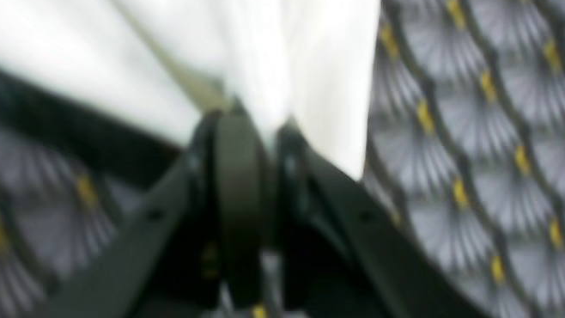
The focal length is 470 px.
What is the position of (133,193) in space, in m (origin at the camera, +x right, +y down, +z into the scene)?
(-0.045, 0.010, 0.138)

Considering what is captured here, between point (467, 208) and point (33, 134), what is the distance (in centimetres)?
13.7

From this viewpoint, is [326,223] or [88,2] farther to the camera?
[88,2]

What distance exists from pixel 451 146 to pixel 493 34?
4.1 centimetres

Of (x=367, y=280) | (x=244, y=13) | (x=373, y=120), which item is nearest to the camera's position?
(x=367, y=280)

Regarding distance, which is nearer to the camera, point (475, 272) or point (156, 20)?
point (156, 20)

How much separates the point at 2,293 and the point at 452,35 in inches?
6.27

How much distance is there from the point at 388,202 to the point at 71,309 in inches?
4.34

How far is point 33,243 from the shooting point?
0.13m

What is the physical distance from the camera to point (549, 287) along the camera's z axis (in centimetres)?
16.2

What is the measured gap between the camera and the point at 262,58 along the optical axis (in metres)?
0.11

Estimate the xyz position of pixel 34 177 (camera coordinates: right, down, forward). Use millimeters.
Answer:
(-71, 5, 132)

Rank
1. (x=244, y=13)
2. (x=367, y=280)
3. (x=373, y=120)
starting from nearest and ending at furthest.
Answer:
1. (x=367, y=280)
2. (x=244, y=13)
3. (x=373, y=120)

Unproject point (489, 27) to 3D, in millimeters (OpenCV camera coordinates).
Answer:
(69, -44, 164)

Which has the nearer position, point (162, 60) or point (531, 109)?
point (162, 60)

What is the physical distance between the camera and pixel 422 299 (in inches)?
2.52

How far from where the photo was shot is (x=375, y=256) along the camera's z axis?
0.236 feet

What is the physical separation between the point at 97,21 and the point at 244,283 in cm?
7.3

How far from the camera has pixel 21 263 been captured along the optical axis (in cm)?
12.9

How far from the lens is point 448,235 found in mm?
156

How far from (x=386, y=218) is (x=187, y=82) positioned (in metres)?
0.06

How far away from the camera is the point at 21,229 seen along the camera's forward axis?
130 millimetres

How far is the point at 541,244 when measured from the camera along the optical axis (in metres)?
0.16
